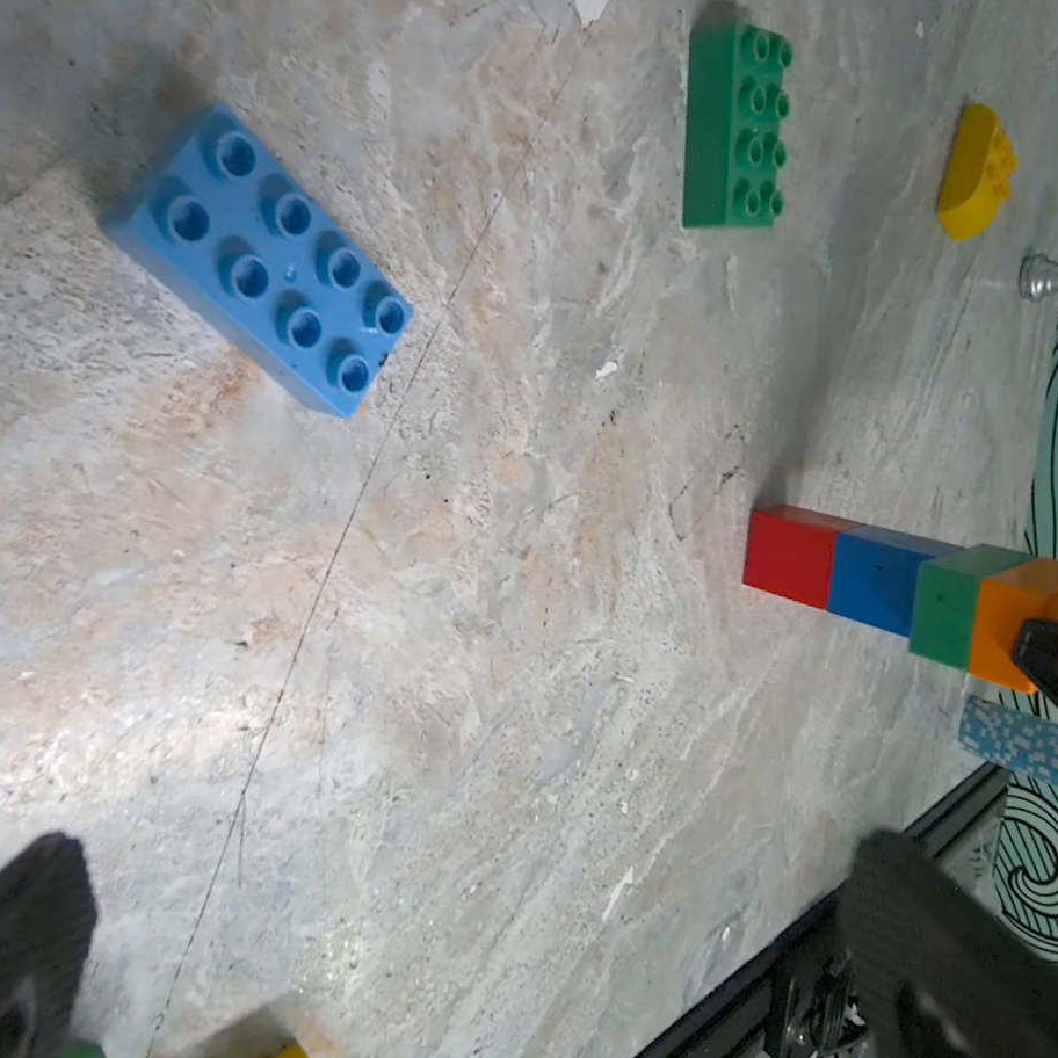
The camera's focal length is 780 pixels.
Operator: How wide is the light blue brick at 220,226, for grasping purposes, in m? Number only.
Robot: 0.033
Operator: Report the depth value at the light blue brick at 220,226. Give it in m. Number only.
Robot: 0.161
